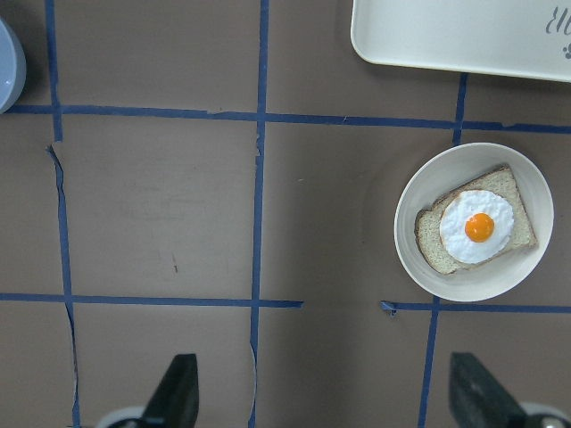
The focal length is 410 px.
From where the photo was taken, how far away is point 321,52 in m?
0.481

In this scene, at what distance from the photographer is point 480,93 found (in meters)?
0.498

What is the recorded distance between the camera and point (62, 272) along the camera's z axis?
0.523 m

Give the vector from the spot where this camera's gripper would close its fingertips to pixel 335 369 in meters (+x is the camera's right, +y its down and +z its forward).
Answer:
(0.052, 0.153, 0.404)

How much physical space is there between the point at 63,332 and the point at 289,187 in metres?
0.350

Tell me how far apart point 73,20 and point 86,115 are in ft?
0.342

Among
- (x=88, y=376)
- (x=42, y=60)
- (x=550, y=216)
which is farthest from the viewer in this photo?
(x=88, y=376)

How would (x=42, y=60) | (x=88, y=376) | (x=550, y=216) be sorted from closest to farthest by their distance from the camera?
1. (x=42, y=60)
2. (x=550, y=216)
3. (x=88, y=376)

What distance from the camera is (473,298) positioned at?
52.5 cm

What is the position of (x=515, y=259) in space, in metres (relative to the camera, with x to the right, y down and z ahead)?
(0.291, 0.057, 0.528)

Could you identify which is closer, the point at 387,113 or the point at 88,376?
the point at 387,113

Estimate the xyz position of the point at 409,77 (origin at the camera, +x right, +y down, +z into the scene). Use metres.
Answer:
(0.144, -0.164, 0.491)

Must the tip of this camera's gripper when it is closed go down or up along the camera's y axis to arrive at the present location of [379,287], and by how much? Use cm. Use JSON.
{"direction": "down", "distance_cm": 3.7}

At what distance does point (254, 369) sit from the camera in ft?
1.837

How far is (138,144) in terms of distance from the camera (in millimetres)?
495

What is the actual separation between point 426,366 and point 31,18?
2.142ft

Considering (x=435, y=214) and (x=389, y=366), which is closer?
(x=435, y=214)

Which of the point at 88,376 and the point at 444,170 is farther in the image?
the point at 88,376

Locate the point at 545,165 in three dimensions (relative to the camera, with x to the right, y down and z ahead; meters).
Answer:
(0.324, -0.063, 0.519)

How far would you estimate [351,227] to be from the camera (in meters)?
0.525

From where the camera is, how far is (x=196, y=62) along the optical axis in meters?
0.479

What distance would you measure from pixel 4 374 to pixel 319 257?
44.9 cm

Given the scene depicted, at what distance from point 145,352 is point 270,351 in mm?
166

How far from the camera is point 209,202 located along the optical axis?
0.512 meters

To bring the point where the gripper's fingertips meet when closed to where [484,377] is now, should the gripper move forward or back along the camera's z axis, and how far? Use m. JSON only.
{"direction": "back", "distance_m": 0.036}

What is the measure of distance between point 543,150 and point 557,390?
0.344 meters

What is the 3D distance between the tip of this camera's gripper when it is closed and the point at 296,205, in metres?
0.364
